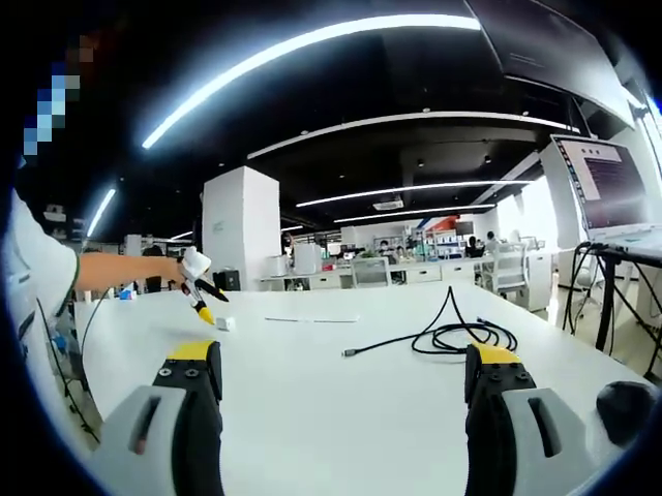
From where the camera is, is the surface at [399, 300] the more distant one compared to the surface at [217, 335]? Yes
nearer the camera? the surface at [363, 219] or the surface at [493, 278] The surface at [493, 278]
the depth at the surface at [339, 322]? About 57.5 cm
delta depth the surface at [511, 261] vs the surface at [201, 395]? About 191.1 cm
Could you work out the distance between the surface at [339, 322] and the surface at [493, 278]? About 226.4 cm
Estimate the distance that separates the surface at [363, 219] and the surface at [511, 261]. About 421.3 cm
